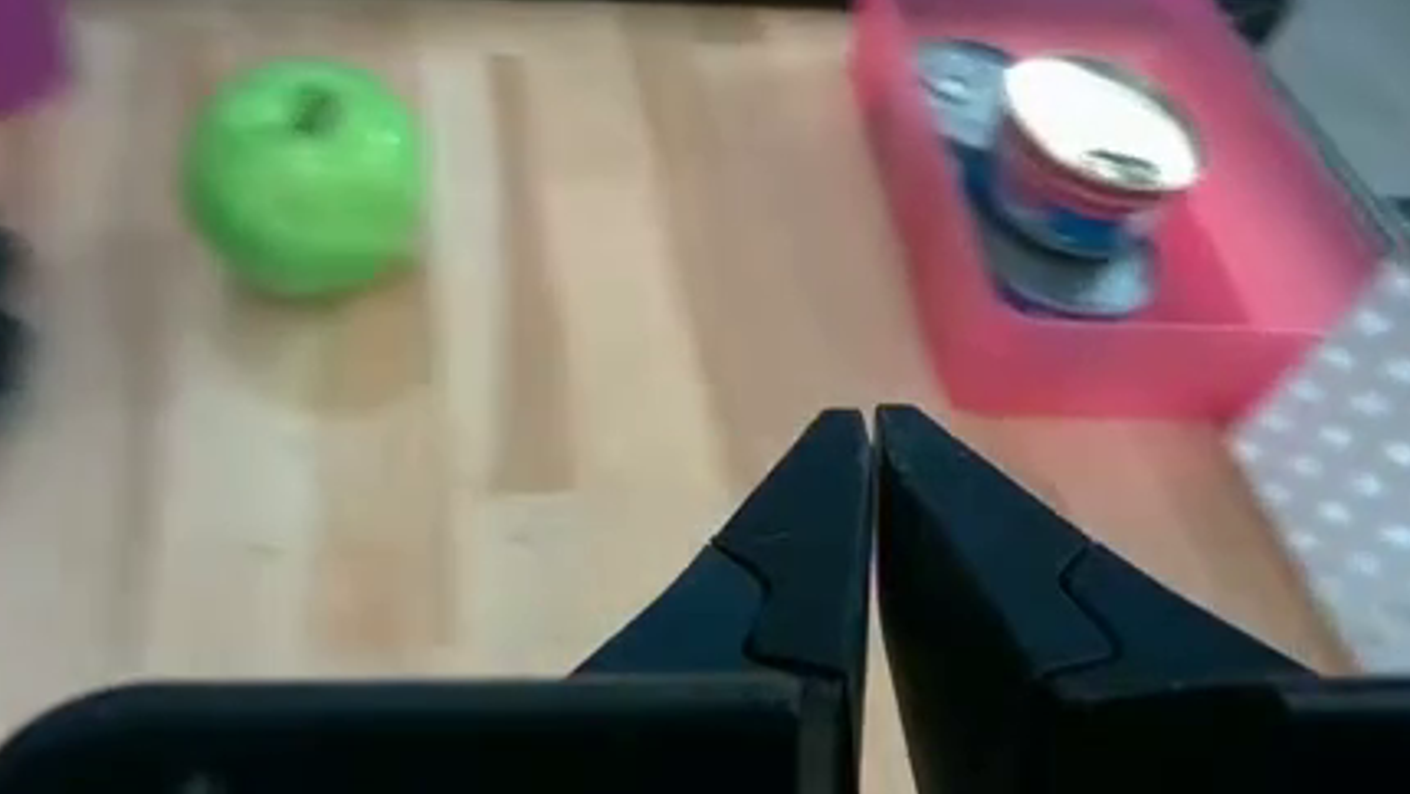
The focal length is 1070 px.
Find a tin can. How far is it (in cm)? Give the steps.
Pixel: (1096, 149)
Edge pixels: (994, 144), (1198, 174)
Apparent size = sqrt((1198 - 994)^2 + (174 - 144)^2) = 206 px
Actual size: about 8.2 cm
Distance from the camera = focal length * actual size / apparent size = 1070 * 8.2 / 206 = 42.6 cm
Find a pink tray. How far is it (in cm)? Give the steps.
Pixel: (1270, 254)
Edge pixels: (878, 169), (1340, 187)
Apparent size = sqrt((1340 - 878)^2 + (187 - 169)^2) = 462 px
Actual size: about 20.2 cm
Distance from the camera = focal length * actual size / apparent size = 1070 * 20.2 / 462 = 46.8 cm
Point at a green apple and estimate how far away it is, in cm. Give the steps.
Pixel: (303, 159)
Edge pixels: (304, 60), (304, 296)
Apparent size = 296 - 60 = 236 px
Actual size: about 8.0 cm
Distance from the camera = focal length * actual size / apparent size = 1070 * 8.0 / 236 = 36.3 cm
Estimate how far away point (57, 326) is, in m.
0.357
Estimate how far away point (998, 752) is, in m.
0.067
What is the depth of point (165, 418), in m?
0.343
